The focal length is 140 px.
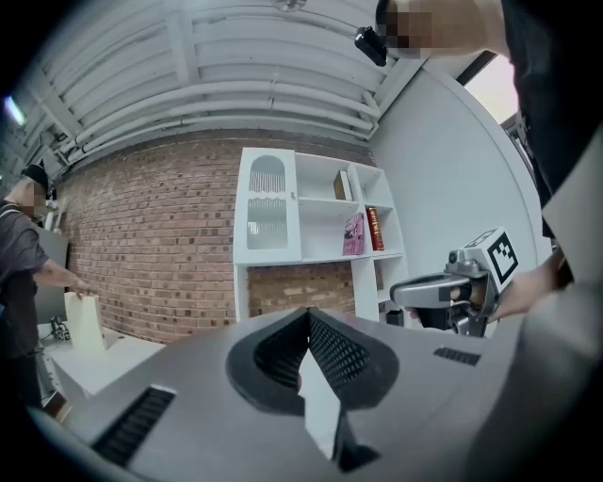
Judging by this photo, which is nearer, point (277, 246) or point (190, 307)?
point (277, 246)

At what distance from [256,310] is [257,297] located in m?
0.079

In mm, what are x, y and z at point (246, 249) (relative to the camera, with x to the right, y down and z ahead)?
(-248, 41, 586)

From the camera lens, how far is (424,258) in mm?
896

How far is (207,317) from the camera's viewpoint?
28.62 inches

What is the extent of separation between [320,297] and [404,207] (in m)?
1.030

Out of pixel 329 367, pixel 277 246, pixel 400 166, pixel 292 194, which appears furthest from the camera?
pixel 400 166

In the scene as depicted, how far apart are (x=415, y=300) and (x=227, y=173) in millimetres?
1248

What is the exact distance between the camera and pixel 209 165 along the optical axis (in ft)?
3.094

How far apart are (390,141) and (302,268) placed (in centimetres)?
147.5

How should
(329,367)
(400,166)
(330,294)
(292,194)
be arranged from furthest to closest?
(400,166) > (330,294) > (292,194) > (329,367)

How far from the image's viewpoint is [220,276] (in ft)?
2.642

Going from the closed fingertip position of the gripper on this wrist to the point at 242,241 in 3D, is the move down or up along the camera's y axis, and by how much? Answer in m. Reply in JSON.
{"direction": "up", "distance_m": 0.044}

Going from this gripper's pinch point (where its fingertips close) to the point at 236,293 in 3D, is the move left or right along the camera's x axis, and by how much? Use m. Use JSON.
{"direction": "left", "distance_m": 0.294}

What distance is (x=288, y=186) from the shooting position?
699 mm

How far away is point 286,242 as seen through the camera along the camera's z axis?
0.640 m

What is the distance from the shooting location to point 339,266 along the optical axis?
1.013 metres

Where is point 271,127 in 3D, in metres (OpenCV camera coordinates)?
(-0.318, -1.104, 1.170)

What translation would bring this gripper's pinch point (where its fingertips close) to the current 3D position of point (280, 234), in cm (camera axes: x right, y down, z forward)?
(-11.7, -7.4, 53.3)

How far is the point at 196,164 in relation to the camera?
36.10 inches

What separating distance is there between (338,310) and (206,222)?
1105 millimetres

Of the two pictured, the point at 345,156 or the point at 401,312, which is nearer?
the point at 401,312

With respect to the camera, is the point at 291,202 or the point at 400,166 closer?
the point at 291,202

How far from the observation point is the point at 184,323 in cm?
67.3

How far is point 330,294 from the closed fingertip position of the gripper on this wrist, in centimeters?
92.3

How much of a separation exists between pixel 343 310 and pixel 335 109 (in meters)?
1.819

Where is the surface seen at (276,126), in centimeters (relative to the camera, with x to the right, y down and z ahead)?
(-27.2, -111.4, 117.2)
